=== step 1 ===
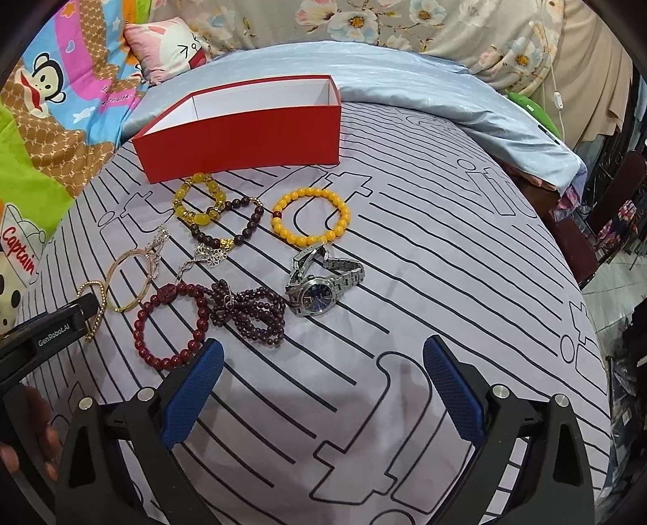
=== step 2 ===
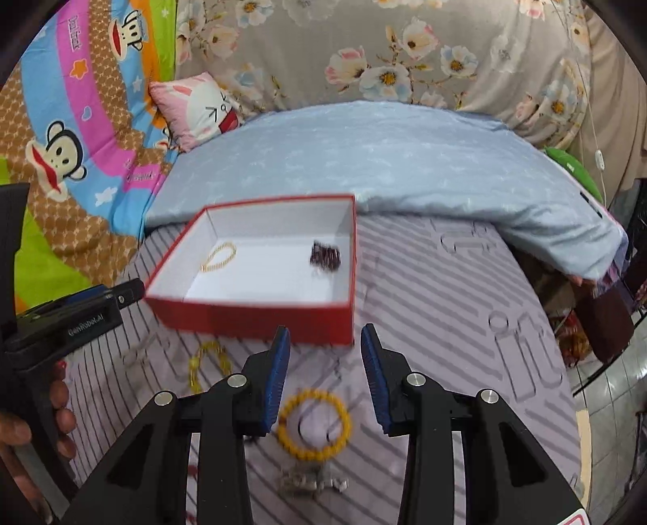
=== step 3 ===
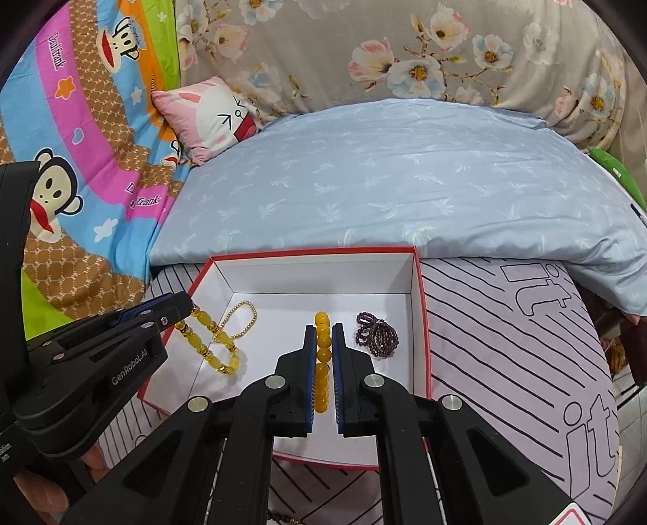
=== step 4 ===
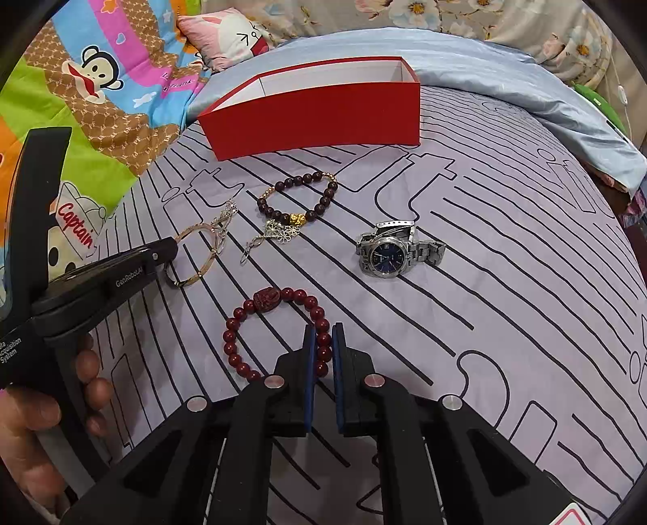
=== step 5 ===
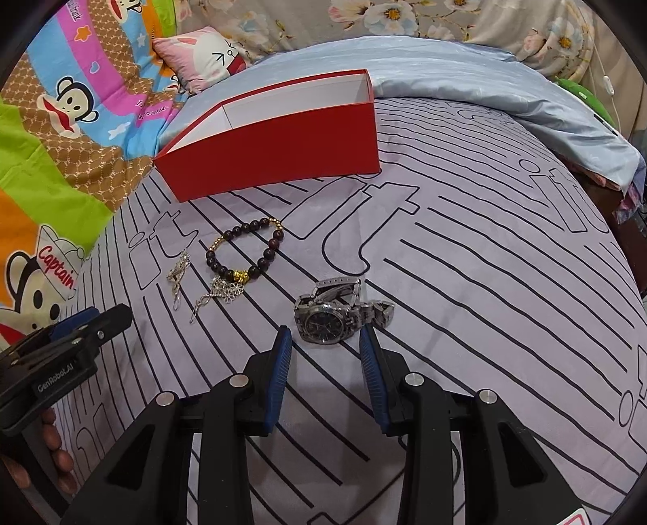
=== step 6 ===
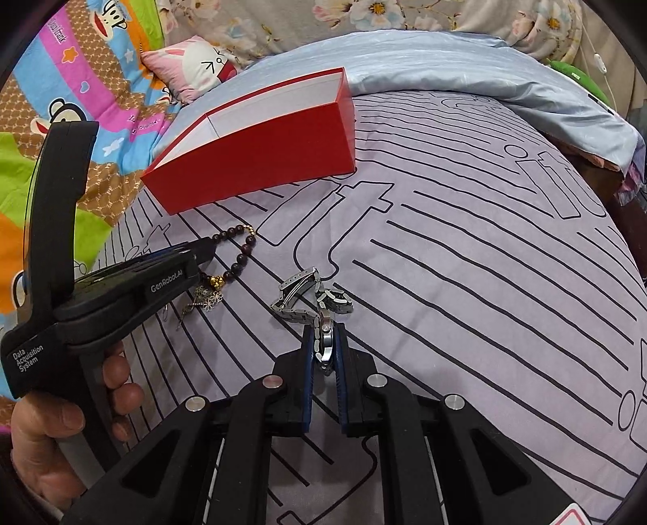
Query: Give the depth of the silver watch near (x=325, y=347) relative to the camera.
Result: approximately 11.1 centimetres
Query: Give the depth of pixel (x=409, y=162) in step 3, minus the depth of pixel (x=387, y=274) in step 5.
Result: 27.7 centimetres
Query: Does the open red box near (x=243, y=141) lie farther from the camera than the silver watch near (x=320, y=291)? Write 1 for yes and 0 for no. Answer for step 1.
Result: 1
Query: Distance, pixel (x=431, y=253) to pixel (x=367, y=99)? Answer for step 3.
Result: approximately 83.7 centimetres
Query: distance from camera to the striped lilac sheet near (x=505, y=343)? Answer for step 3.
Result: approximately 18.9 centimetres
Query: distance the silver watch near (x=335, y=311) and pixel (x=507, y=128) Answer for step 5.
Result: approximately 34.2 centimetres
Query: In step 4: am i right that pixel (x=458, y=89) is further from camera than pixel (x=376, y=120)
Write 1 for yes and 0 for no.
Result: 1
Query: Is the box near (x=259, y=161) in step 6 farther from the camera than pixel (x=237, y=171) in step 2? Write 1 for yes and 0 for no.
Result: 0
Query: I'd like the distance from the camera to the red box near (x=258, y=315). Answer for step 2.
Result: approximately 20.6 centimetres
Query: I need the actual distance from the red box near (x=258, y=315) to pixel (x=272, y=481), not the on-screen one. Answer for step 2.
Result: approximately 14.6 centimetres
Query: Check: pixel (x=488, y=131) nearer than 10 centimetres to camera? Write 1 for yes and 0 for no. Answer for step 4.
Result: 0
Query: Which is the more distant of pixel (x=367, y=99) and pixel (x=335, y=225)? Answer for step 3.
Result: pixel (x=367, y=99)
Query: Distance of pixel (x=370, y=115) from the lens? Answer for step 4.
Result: approximately 19.1 centimetres
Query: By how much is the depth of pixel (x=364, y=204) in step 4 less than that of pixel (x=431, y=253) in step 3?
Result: 10.1 centimetres
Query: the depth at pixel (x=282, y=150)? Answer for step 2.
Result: approximately 57.5 centimetres
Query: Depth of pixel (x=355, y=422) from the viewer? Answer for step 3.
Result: approximately 6.5 centimetres
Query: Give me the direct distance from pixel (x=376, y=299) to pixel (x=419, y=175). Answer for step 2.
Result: approximately 28.4 centimetres
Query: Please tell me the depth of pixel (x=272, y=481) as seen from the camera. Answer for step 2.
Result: approximately 14.7 centimetres
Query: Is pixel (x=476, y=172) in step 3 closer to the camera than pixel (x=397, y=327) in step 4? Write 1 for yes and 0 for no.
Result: 0
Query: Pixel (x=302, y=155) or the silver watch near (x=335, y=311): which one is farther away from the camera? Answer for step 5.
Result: pixel (x=302, y=155)
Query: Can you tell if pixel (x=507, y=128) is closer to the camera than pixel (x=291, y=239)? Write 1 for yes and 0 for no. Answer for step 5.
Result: 0
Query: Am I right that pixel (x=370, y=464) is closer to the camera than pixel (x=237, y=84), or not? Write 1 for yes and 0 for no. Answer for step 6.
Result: 1
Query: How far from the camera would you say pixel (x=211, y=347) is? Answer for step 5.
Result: approximately 14.2 centimetres
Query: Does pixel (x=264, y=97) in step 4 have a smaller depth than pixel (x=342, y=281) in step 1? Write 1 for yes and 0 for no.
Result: 0
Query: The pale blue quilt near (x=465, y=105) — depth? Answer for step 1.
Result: approximately 36.4 centimetres
